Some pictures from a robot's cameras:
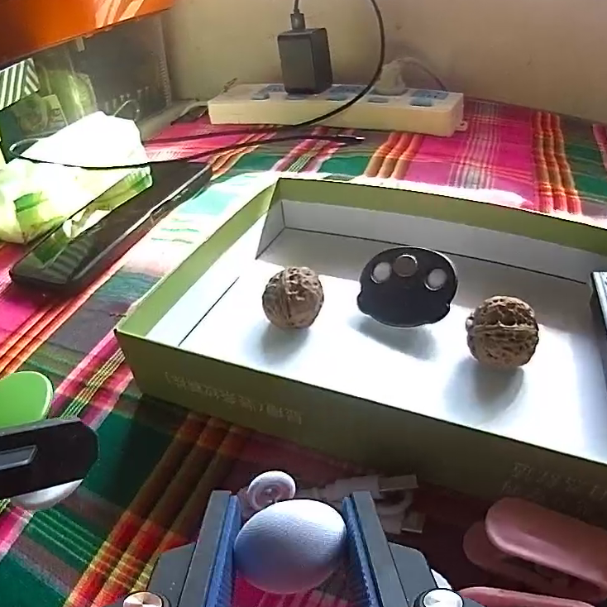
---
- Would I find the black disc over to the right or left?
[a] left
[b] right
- [b]
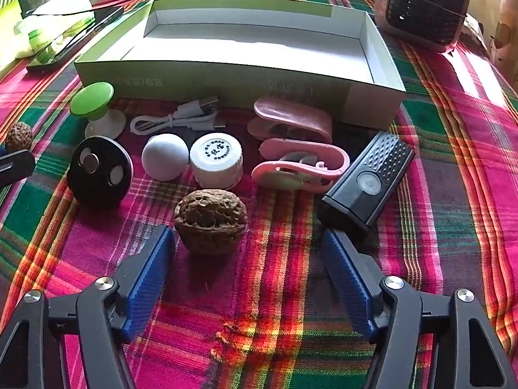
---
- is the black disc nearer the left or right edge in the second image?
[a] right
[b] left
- [b]
